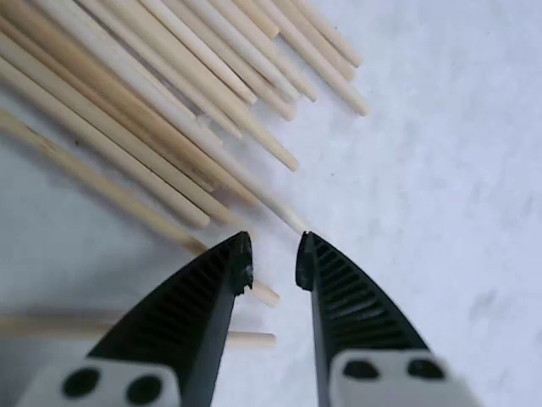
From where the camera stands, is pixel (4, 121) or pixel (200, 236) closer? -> The nearer one is pixel (4, 121).
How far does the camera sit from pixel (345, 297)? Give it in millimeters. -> Estimated at 102 millimeters.
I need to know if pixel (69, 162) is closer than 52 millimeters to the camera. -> Nope
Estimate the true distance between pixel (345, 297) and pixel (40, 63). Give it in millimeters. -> I get 114 millimeters.
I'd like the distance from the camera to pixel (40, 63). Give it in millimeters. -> 117 millimeters or so.
